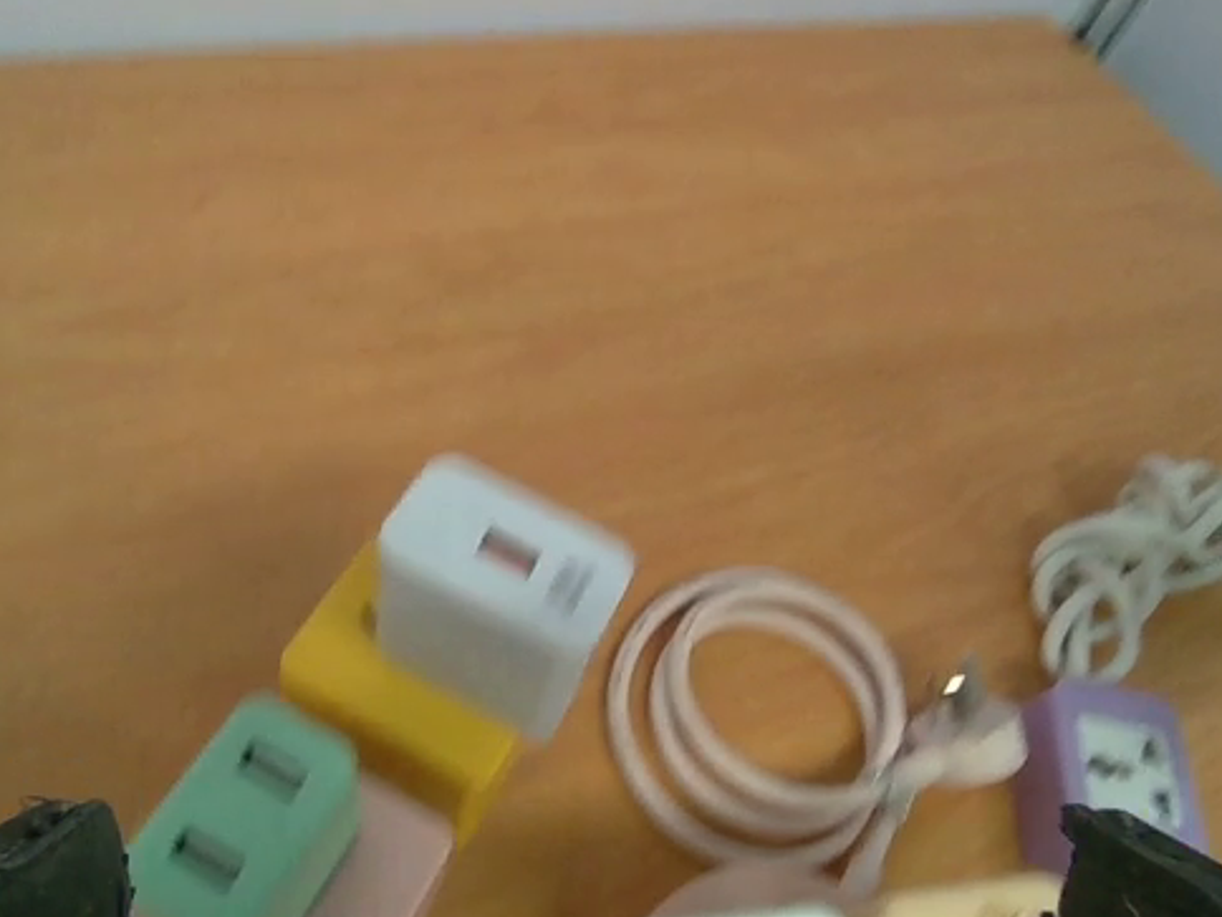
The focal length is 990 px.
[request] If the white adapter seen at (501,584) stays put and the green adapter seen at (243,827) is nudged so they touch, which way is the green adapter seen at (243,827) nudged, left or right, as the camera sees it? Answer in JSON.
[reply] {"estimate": "right"}
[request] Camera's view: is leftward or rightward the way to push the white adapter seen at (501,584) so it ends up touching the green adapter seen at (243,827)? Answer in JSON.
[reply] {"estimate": "leftward"}
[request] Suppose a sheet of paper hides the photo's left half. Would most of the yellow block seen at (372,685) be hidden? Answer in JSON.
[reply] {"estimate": "yes"}
